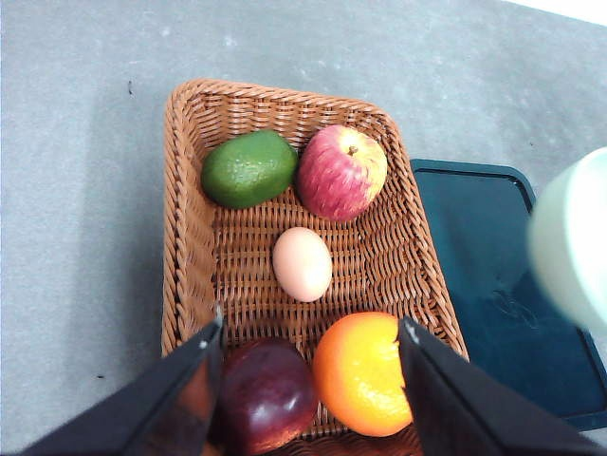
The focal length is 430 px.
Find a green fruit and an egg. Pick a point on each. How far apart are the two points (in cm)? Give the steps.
Green fruit: at (249, 170), depth ~ 31.7 cm
Egg: at (302, 263), depth ~ 31.1 cm
Difference in the image plane ~ 7.8 cm
Depth difference = 31.7 - 31.1 = 0.6 cm
Total distance = sqrt(difference in the image plane**2 + depth difference**2) = sqrt(7.8**2 + 0.6**2) = 7.8 cm
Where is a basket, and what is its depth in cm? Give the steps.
Position in the image: (218, 247)
Opposite edges: (165, 219), (426, 222)
Size in the image = sqrt((426 - 165)**2 + (222 - 219)**2) = 261 px
Actual size ~ 19.7 cm
Depth = focal length * actual size / size in the image = 430 * 19.7 / 261 = 32.5 cm
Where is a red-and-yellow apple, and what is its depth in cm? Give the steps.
Position in the image: (342, 171)
Opposite edges: (319, 215), (361, 133)
Size in the image = sqrt((361 - 319)**2 + (215 - 133)**2) = 92 px
Actual size ~ 7.5 cm
Depth = focal length * actual size / size in the image = 430 * 7.5 / 92 = 35.1 cm
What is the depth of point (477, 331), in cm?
38.5
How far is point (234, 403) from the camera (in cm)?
23.7
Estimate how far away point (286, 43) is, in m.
0.492
